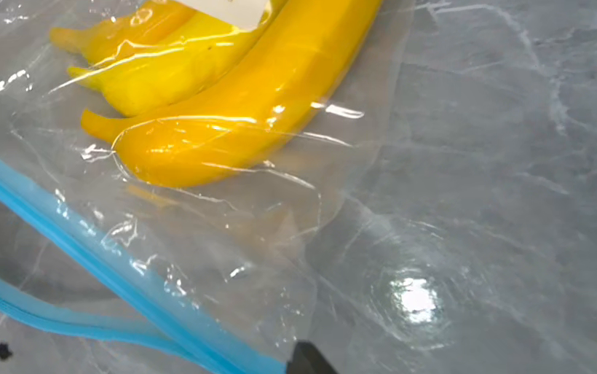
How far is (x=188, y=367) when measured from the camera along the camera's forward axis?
209mm

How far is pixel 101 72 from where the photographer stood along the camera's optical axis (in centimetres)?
23.1

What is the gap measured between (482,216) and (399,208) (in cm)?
2.8

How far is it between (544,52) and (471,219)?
0.074 meters

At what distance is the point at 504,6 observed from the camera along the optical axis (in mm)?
243

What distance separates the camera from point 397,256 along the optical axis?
0.708ft

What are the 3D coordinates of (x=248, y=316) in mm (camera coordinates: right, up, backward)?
(-22, -48, -213)

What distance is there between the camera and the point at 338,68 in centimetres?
22.0

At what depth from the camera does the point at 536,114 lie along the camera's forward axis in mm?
228

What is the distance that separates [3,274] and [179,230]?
0.314ft

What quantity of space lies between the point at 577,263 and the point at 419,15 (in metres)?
0.108

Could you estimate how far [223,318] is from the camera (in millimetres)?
214

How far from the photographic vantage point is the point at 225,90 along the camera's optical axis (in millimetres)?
212

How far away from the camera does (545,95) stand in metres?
0.230

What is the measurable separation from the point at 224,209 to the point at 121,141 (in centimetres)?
5.6

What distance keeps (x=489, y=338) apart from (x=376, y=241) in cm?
4.4

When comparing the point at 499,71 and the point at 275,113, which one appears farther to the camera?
the point at 499,71

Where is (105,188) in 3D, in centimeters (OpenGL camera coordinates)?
(-9.6, -0.2, -23.6)

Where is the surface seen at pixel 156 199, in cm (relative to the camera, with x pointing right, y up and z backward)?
(-6.8, -0.6, -23.2)
